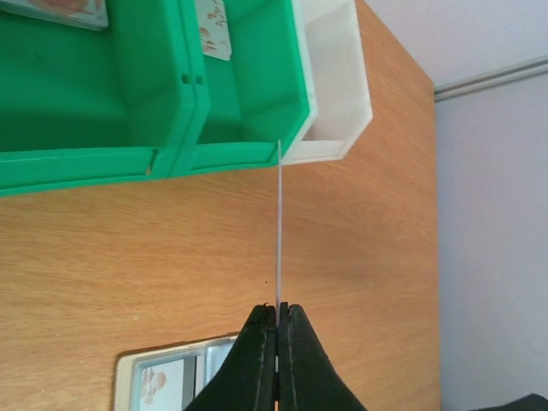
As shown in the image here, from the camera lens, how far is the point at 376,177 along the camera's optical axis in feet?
1.833

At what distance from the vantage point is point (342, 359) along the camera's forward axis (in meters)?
0.453

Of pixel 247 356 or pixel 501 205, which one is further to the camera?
pixel 501 205

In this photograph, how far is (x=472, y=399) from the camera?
0.680m

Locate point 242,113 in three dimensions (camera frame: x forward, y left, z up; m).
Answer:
(0.346, 0.031, 0.092)

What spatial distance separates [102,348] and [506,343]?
71.3 centimetres

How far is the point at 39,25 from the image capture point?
0.228 m

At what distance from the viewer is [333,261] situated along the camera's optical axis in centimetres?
45.3

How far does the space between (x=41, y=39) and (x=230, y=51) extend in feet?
0.529

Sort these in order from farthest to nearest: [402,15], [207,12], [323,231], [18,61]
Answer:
[402,15], [323,231], [207,12], [18,61]

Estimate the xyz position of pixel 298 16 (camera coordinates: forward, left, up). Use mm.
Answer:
(304, -21, 167)

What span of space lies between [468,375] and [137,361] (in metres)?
0.686

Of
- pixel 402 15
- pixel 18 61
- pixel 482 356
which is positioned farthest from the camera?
pixel 482 356

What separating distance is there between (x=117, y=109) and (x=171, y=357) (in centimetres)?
19.5

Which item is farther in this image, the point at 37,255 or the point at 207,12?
the point at 207,12

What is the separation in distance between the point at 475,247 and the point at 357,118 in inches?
19.37

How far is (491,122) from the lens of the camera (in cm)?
75.0

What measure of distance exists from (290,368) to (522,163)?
2.660 ft

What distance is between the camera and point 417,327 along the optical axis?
63.0 centimetres

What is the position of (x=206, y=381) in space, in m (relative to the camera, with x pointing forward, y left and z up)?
(0.293, 0.056, -0.147)

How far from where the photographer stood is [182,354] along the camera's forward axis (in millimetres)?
281

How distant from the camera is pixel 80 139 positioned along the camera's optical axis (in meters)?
0.239
